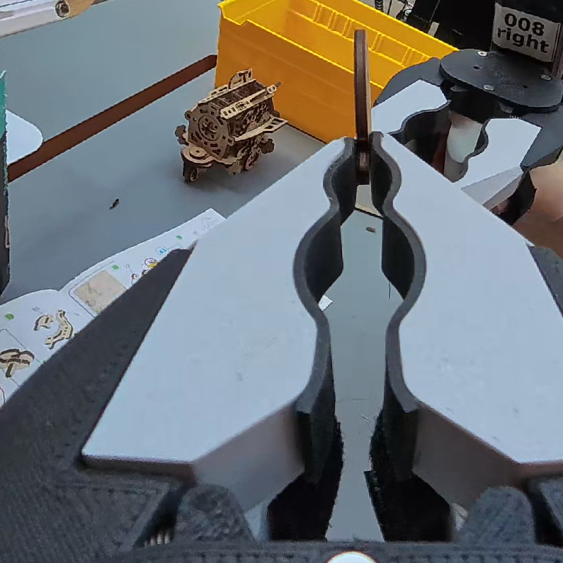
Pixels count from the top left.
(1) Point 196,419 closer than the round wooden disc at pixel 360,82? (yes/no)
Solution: Yes.
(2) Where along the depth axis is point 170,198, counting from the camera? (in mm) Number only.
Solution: 527
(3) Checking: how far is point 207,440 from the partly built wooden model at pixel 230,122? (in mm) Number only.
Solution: 469
